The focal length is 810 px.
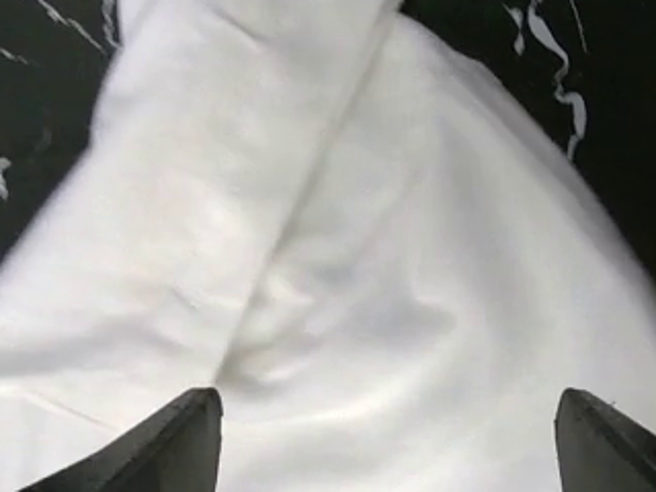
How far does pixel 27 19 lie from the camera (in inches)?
9.61

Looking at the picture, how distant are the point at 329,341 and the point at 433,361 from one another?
0.03 meters

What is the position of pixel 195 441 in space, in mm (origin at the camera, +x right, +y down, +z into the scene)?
(-21, 32, 131)

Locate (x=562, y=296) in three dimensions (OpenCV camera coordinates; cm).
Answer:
(5.9, 1.3, 19.7)

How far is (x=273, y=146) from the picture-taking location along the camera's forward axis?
219mm

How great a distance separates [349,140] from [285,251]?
1.44 inches

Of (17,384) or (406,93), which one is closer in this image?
(406,93)

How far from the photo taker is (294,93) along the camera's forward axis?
0.21 m

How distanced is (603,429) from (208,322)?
0.14 m

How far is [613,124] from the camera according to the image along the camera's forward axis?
7.29 inches

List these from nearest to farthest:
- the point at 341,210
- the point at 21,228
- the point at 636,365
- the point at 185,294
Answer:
the point at 636,365 < the point at 341,210 < the point at 185,294 < the point at 21,228

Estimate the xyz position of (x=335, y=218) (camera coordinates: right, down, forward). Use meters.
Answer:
(0.002, -0.007, 0.218)

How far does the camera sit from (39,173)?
0.837 ft

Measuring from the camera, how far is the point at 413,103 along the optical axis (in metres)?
0.20

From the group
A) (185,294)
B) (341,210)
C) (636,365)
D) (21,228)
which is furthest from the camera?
(21,228)

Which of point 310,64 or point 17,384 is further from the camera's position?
point 17,384

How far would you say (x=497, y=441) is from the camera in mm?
213

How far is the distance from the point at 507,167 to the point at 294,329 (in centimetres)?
7.7

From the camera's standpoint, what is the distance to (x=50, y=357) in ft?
0.85

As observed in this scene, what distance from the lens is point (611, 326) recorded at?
194mm

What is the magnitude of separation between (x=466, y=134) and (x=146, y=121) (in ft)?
0.30

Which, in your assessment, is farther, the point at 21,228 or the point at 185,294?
the point at 21,228
